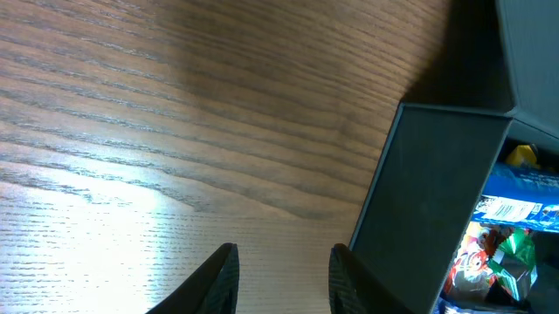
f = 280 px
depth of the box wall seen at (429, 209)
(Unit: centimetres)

18.3

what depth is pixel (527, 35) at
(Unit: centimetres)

17.0

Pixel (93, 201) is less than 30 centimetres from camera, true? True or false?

true

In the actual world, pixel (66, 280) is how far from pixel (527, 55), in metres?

0.307

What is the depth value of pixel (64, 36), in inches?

5.5

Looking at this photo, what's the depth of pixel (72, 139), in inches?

6.0

